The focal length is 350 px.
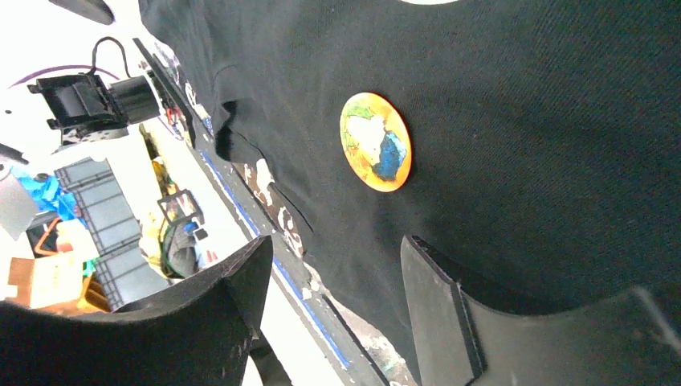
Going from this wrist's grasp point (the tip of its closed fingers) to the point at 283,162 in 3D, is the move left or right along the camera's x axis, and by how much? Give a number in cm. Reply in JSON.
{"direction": "left", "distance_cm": 3.8}

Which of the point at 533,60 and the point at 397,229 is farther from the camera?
the point at 397,229

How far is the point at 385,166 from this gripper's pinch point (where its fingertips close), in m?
0.038

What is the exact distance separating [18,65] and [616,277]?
0.926 metres

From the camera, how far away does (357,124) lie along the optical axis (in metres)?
0.151

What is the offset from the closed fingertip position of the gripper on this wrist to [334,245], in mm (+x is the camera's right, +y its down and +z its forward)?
(-2, 13, 78)

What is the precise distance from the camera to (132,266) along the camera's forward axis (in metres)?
2.240

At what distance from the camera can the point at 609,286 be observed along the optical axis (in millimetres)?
94

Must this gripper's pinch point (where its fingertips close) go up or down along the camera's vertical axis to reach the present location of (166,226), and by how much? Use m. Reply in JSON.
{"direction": "down", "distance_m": 0.073}

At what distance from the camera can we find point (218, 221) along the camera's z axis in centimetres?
64.3

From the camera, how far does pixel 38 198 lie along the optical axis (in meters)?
2.461

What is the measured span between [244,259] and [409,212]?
0.243ft

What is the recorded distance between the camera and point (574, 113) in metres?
0.082

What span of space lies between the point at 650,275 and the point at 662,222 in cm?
1.6

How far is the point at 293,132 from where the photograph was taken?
20.8 cm

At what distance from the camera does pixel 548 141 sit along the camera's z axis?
90mm

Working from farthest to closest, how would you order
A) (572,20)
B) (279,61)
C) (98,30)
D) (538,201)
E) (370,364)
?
(98,30), (370,364), (279,61), (538,201), (572,20)

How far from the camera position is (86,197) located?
2462 mm

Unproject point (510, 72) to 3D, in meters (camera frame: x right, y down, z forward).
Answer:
(0.045, -0.033, 0.091)

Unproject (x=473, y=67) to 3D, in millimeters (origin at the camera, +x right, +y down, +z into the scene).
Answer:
(38, -37, 99)

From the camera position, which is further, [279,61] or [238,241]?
[238,241]

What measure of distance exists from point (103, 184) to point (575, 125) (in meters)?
3.038

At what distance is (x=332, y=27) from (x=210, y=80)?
19.5cm

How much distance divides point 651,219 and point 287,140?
0.598ft

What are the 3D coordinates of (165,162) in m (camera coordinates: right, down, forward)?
(-0.492, -0.094, 0.967)

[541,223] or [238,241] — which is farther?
[238,241]

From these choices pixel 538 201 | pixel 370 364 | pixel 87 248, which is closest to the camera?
pixel 538 201
